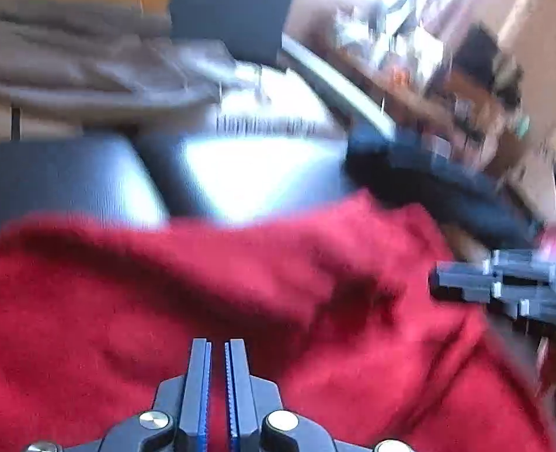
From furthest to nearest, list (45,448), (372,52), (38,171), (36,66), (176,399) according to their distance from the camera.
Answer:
(372,52), (36,66), (38,171), (176,399), (45,448)

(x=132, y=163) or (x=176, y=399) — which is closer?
(x=176, y=399)

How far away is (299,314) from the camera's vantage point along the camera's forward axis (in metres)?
0.192

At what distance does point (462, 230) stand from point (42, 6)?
781mm

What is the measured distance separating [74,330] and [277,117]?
0.657m

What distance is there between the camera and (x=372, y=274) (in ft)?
0.785

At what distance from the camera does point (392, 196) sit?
46.4cm

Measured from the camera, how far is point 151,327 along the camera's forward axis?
15.5 cm

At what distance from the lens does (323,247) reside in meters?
0.242

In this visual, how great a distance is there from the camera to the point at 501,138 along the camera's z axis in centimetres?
229.0

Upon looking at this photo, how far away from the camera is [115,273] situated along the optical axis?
0.163 m

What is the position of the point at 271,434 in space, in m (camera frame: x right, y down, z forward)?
(0.000, 0.048, 0.074)

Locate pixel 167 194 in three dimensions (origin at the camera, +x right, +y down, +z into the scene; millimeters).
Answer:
(-90, -27, 284)

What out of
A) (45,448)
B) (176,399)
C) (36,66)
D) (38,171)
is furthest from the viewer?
(36,66)

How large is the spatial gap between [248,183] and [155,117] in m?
0.298

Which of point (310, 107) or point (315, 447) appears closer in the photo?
point (315, 447)

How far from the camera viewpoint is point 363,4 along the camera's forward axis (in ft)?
4.385

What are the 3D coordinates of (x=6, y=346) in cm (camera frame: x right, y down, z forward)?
(-11.4, 5.1, 11.4)

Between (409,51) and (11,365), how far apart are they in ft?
5.144

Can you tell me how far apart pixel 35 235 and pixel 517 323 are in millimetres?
294

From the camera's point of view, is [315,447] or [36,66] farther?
[36,66]

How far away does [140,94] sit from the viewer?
526 millimetres

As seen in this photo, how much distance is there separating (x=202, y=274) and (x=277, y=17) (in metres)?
0.918
